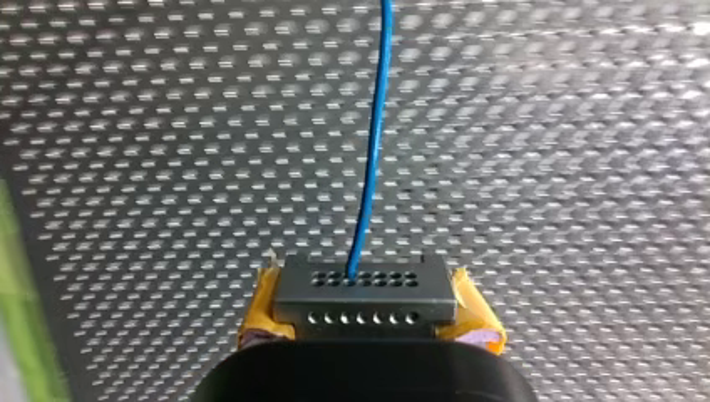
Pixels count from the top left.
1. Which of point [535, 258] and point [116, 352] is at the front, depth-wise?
Point [535, 258]
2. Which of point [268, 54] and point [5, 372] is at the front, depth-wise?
Point [268, 54]
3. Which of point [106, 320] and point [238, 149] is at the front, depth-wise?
Point [238, 149]
